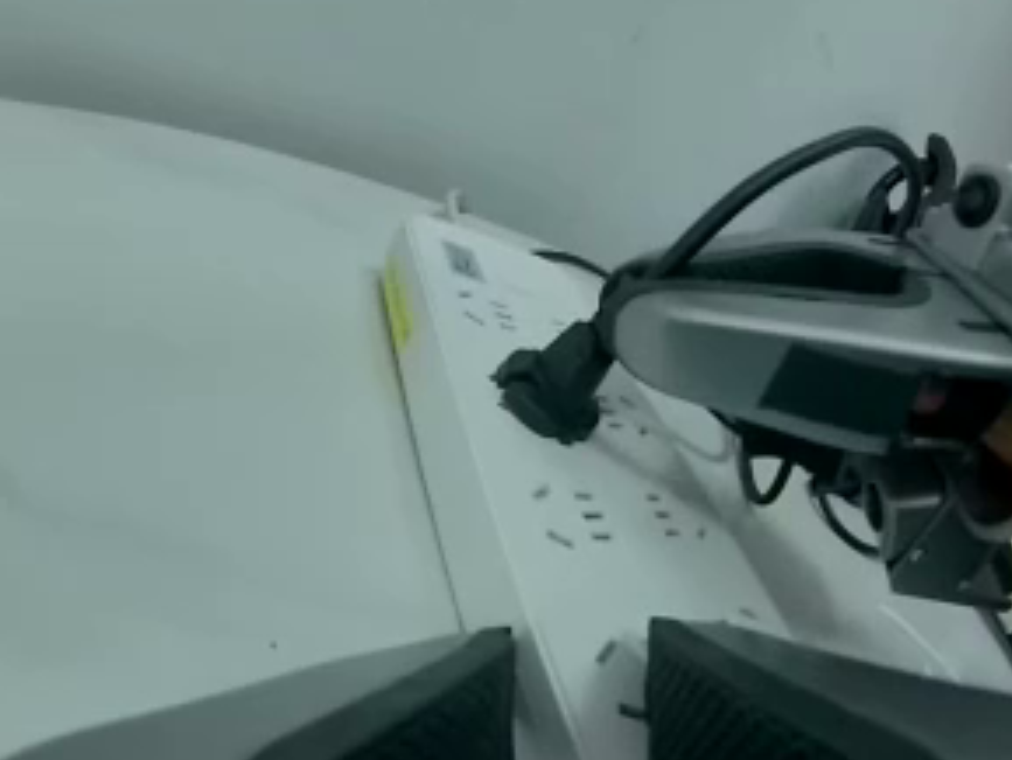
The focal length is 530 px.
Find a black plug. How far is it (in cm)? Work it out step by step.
Position in the image: (555, 383)
Edge pixels: (543, 350), (584, 436)
Apparent size = √((584 − 543)² + (436 − 350)²) = 95 px
Physical size ≈ 2.8 cm
Depth = focal length × physical size ÷ apparent size = 530 × 2.8 ÷ 95 = 15.6 cm
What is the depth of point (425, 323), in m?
0.168
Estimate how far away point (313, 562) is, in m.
0.116
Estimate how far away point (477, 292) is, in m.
0.189
